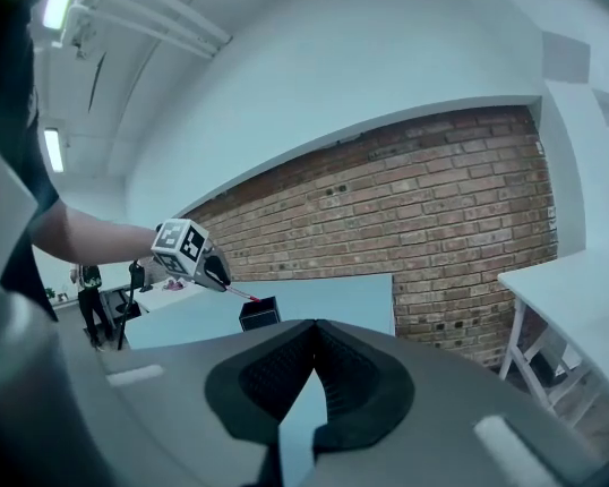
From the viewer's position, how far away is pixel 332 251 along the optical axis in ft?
2.775

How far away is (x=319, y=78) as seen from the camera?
0.599 meters

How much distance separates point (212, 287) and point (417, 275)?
0.771 m

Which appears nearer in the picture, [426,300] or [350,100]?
[350,100]

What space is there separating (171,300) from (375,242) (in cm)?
129.1

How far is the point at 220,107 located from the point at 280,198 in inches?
32.09

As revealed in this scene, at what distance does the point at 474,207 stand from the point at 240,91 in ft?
4.629

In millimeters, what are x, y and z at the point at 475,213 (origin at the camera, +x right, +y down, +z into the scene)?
(704, -119, 508)

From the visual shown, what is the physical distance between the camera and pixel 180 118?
1.203m

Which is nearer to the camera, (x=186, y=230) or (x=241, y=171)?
(x=186, y=230)

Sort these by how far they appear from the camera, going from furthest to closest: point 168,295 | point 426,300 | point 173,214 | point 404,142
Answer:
point 173,214 → point 168,295 → point 426,300 → point 404,142

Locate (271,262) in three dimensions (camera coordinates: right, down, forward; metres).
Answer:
(-0.206, 0.116, 1.048)

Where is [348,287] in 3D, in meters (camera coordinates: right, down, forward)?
(0.179, 0.181, 0.683)

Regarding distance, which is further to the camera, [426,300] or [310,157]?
[310,157]

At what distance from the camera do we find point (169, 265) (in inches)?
10.68

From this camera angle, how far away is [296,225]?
36.36 inches

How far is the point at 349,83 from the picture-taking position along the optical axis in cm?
54.7

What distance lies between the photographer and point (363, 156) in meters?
0.700

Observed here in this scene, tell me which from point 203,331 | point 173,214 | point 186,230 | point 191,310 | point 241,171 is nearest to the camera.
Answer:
point 186,230

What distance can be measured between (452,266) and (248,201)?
1169 millimetres

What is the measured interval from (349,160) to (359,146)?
8.0 cm

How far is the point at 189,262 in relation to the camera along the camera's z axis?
0.272 m

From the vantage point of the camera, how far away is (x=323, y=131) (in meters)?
0.644
